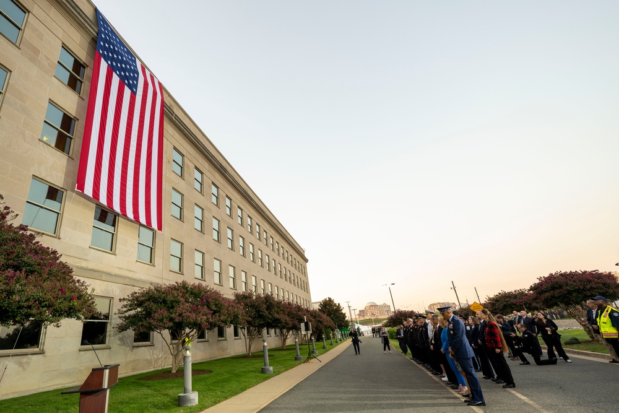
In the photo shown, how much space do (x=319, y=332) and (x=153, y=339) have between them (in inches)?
1422

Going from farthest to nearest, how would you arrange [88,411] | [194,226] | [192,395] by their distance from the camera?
[194,226] → [192,395] → [88,411]

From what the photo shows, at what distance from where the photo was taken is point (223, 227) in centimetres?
2941

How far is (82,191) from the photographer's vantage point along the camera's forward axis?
46.2 feet

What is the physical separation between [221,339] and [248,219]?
15.2m

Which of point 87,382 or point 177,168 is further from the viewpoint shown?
point 177,168

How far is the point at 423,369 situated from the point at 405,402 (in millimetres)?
6613

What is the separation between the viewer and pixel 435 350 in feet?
35.9

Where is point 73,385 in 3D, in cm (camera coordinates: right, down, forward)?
(-900, 682, 1254)

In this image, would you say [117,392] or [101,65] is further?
[101,65]

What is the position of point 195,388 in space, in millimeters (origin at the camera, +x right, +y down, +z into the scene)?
(-3742, 5962, 10781)

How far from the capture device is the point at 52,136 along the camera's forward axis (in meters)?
14.4

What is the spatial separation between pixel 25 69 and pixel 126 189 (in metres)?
6.25

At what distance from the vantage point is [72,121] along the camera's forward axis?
1567cm

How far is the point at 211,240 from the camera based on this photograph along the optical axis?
2628cm

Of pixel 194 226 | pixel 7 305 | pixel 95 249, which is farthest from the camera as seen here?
pixel 194 226

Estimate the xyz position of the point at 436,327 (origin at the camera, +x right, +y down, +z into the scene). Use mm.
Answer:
(3971, 3788, 10273)

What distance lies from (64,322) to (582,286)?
2430 centimetres

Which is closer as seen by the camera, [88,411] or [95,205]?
[88,411]

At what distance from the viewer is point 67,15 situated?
655 inches

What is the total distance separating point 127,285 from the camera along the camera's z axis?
53.1ft

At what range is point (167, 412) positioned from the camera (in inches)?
308

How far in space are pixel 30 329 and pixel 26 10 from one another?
44.6 feet
